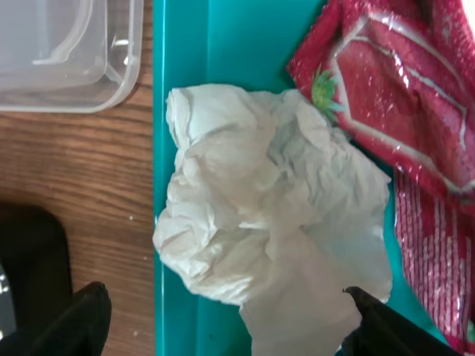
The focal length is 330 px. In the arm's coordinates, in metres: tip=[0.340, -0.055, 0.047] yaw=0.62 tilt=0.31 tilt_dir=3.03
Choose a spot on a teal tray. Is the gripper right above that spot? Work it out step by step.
Teal tray: pixel (226, 42)
Spot straight below the gripper: (231, 281)
Offset right in the picture ≈ -0.012 m
Offset up in the picture ≈ 0.078 m
Picture right, in the arm's axes = (cos(yaw), sin(yaw)) = (cos(0.62), sin(0.62)) = (0.814, 0.581)
Picture up, in the arm's axes = (-sin(yaw), cos(yaw)) = (-0.581, 0.814)
Move = offset right · picture right + offset up · picture up = -0.012 · (0.814, 0.581) + 0.078 · (-0.581, 0.814) = (-0.055, 0.057) m
Target = tip + move = (0.340, -0.055) + (-0.055, 0.057) = (0.285, 0.002) m
Distance to move = √((-0.055)² + 0.057²) = 0.079 m
Lined up (within 0.02 m)? 0.079 ≥ 0.02, so no
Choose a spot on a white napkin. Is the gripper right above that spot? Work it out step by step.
White napkin: pixel (269, 237)
Spot straight below the gripper: (231, 281)
Offset right in the picture ≈ 0.010 m
Offset up in the picture ≈ 0.015 m
Picture right, in the arm's axes = (cos(yaw), sin(yaw)) = (cos(0.62), sin(0.62)) = (0.814, 0.581)
Picture up, in the arm's axes = (-sin(yaw), cos(yaw)) = (-0.581, 0.814)
Move = offset right · picture right + offset up · picture up = 0.010 · (0.814, 0.581) + 0.015 · (-0.581, 0.814) = (-0.001, 0.018) m
Target = tip + move = (0.340, -0.055) + (-0.001, 0.018) = (0.339, -0.037) m
Distance to move = √((-0.001)² + 0.018²) = 0.018 m
Lined up (within 0.02 m)? 0.018 < 0.02, so yes
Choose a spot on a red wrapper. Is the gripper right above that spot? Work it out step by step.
Red wrapper: pixel (386, 66)
Spot straight below the gripper: (231, 281)
Offset right in the picture ≈ 0.041 m
Offset up in the picture ≈ 0.066 m
Picture right, in the arm's axes = (cos(yaw), sin(yaw)) = (cos(0.62), sin(0.62)) = (0.814, 0.581)
Picture up, in the arm's axes = (-sin(yaw), cos(yaw)) = (-0.581, 0.814)
Move = offset right · picture right + offset up · picture up = 0.041 · (0.814, 0.581) + 0.066 · (-0.581, 0.814) = (-0.005, 0.078) m
Target = tip + move = (0.340, -0.055) + (-0.005, 0.078) = (0.335, 0.023) m
Distance to move = √((-0.005)² + 0.078²) = 0.078 m
Lined up (within 0.02 m)? 0.078 ≥ 0.02, so no
